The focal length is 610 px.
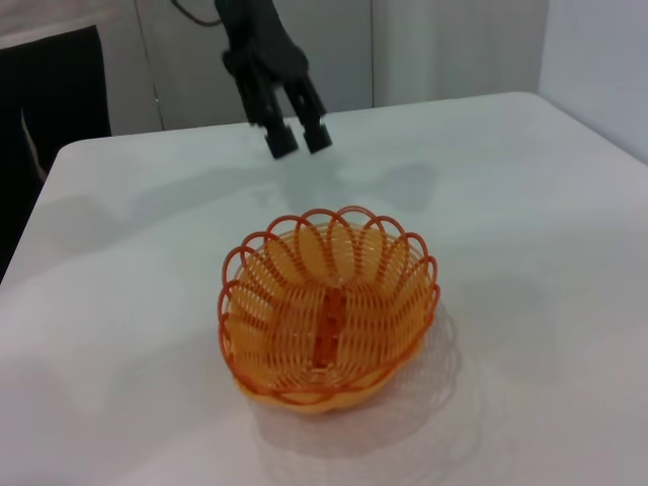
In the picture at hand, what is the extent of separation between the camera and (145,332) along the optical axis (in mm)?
444

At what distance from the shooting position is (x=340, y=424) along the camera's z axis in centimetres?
36.9

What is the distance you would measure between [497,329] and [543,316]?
0.04 meters

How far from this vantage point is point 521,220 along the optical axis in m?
0.57

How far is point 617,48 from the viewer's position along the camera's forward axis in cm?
68.0

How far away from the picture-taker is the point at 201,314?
0.46 meters

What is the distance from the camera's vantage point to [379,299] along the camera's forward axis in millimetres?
454

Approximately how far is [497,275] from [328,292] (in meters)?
0.14

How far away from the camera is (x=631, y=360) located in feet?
1.35

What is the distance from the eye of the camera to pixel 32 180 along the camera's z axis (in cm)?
143.5

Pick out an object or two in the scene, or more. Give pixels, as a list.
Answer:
- dark panel [52,92]

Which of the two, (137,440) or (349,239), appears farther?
(349,239)

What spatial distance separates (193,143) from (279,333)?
37.9 centimetres

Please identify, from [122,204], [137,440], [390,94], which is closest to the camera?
[137,440]

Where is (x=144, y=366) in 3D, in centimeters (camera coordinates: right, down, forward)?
(-12.5, 8.2, 41.4)

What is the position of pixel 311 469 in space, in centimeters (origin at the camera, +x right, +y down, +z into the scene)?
(-1.1, 12.5, 34.3)

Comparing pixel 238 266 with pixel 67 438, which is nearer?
pixel 67 438

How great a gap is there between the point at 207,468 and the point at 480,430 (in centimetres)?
15.9
